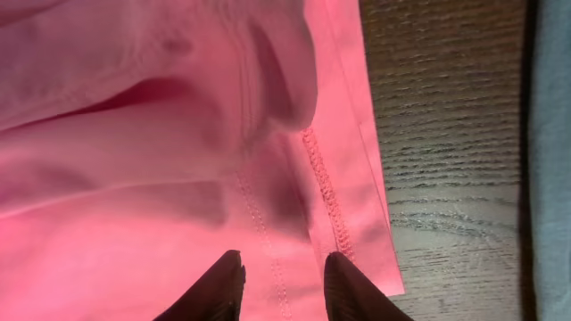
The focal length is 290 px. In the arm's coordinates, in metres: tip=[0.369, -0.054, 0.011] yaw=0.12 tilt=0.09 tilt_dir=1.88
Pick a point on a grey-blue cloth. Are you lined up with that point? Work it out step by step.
Grey-blue cloth: at (550, 125)
Going straight down, the gripper lands at: (283, 233)
Offset right in the image ≈ 0.084 m
Offset up in the image ≈ 0.045 m
Image right, in the arm's axes = (cos(yaw), sin(yaw)) = (cos(0.12), sin(0.12)) = (0.993, 0.120)
Image up, in the arm's axes = (-sin(yaw), cos(yaw)) = (-0.120, 0.993)
Move = offset right * image right + offset up * image up = 0.084 * (0.993, 0.120) + 0.045 * (-0.120, 0.993) = (0.078, 0.055) m
Target = tip + move = (0.369, -0.054) + (0.078, 0.055) = (0.447, 0.001) m
Length of the move = sqrt(0.078^2 + 0.055^2) = 0.095 m
Lined up (within 0.02 m)? 0.095 >= 0.02, so no
